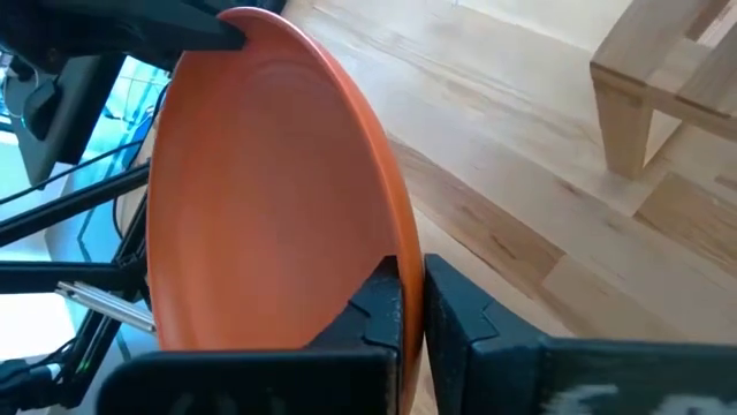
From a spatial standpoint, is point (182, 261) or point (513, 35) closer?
point (182, 261)

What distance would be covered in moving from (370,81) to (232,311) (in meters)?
0.295

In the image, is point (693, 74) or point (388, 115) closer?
point (693, 74)

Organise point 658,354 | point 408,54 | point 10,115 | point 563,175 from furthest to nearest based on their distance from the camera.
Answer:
point 10,115, point 408,54, point 563,175, point 658,354

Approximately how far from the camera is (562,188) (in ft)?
0.922

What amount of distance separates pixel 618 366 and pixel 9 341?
331.6 cm

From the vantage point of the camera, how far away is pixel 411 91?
1.203ft

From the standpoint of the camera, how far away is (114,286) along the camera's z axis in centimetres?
55.7

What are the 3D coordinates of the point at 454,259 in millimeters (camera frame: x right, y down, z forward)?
(67, 44, 319)

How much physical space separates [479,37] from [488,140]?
0.098 metres

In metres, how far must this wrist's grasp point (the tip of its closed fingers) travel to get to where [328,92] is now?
0.066

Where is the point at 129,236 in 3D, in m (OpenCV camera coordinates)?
(-0.394, 0.045, 0.592)

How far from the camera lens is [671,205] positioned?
244 millimetres

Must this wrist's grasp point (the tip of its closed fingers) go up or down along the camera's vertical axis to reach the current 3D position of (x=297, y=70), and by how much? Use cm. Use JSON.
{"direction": "up", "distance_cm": 6.9}

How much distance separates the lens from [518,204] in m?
0.297

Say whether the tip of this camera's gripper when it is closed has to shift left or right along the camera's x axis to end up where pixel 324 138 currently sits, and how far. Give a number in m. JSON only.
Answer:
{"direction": "left", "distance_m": 0.029}

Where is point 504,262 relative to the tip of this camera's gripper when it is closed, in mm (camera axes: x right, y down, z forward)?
(92, 24, 187)

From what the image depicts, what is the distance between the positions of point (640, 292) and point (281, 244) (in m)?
0.237

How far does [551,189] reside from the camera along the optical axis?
0.936 feet

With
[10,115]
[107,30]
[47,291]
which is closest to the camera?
[107,30]

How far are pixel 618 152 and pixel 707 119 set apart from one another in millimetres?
110

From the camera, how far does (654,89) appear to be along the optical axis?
0.117m

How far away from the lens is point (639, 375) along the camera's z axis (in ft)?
0.114

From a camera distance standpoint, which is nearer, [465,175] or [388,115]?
[465,175]

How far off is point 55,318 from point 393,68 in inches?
127.95

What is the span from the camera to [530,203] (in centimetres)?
29.2

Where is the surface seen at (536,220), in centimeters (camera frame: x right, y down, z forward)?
(12.4, 0.9, 28.8)
